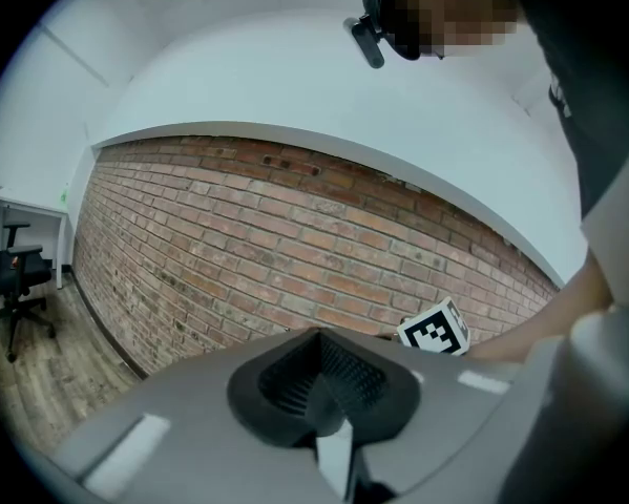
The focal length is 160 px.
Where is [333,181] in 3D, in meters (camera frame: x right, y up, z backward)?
(0.066, 0.251, -0.530)

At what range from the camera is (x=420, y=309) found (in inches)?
19.29

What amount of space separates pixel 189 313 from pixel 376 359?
0.74 m

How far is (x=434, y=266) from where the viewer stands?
496mm

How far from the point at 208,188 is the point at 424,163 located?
77.6 cm

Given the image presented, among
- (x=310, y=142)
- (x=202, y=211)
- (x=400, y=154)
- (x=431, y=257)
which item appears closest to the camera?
(x=400, y=154)

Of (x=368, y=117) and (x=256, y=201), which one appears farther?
(x=256, y=201)

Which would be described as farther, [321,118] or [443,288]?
[443,288]

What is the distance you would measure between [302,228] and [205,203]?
413mm

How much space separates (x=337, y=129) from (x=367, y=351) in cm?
52.3

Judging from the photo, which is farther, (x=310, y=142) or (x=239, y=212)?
(x=239, y=212)

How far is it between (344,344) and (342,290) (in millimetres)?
442

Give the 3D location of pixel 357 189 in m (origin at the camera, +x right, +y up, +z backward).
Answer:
(0.150, 0.220, -0.525)

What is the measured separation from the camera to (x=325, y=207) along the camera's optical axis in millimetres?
527

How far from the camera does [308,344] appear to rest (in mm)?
90

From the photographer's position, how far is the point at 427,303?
489 millimetres

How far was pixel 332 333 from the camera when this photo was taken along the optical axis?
0.312ft

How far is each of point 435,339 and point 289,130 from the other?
23.30 inches

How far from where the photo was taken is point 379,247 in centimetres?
51.0

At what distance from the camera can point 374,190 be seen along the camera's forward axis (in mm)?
521

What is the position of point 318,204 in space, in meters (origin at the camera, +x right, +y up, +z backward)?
(0.014, 0.163, -0.529)

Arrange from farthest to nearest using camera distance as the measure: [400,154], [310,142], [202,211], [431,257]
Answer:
[202,211] → [431,257] → [310,142] → [400,154]

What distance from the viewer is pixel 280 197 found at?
536 millimetres
